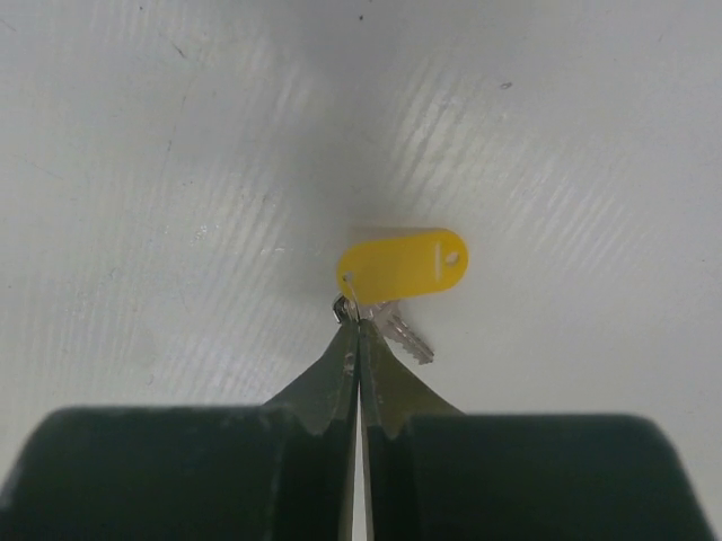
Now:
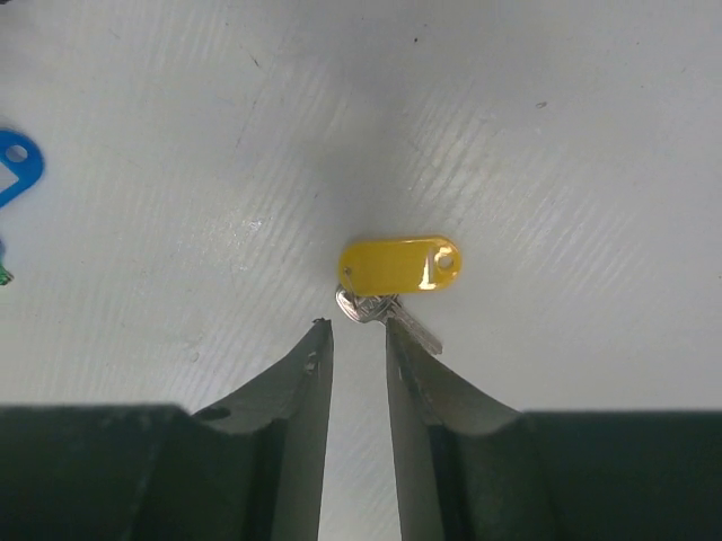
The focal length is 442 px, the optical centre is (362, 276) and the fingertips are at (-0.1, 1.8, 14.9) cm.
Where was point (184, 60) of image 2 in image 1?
[96, 53]
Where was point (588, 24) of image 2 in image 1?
out of view
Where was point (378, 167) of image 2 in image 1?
[331, 164]
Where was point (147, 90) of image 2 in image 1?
[57, 90]
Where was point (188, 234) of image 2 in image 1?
[126, 250]
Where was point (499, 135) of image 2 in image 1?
[461, 122]
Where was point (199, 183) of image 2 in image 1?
[131, 192]
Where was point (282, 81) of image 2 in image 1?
[213, 73]
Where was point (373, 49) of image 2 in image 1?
[314, 30]
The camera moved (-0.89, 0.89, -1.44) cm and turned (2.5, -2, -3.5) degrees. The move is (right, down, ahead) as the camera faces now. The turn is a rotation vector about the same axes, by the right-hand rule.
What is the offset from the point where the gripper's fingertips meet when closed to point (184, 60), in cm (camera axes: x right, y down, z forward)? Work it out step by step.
Same point in image 1: (96, 53)
Lens distortion: small
With the camera's turn undone = (96, 53) rotated by (-2.5, 2, 3.5) degrees = (135, 66)
Parallax in x = 135 − 184 = -49 px
Pixels from centre = 135 − 362 = -227 px
Depth = (focal length × move right − pixels from centre × move ahead) / parallax = (442 × (-0.89) − (-227) × (-1.44)) / (-49) = (-393.38 − 326.88) / (-49) = -720.26 / (-49) = 14.7 cm
Right of the camera = (x − centre x) × depth / focal length = (184 − 362) × 14.7 / 442 = -5.9 cm
Down from the camera = (y − centre y) × depth / focal length = (60 − 276) × 14.7 / 442 = -7.2 cm
Offset = (right, down, depth) − fingertips = (-5.9, -7.2, 14.7) − (-0.1, 1.8, 14.9) = (-5.8, -9.0, -0.2) cm
Is that point where the fingertips would close? no
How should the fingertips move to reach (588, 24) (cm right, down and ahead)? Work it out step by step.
Same point in image 1: out of view, so can't triangulate
Estimated depth ≈ 14.1 cm
Right of the camera ≈ 7.3 cm
Down from the camera ≈ -8.2 cm
Offset = (right, down, depth) − fingertips = (7.3, -8.2, 14.1) − (-0.1, 1.8, 14.9) = (7.4, -10.0, -0.8) cm
Is that point where the fingertips would close? no
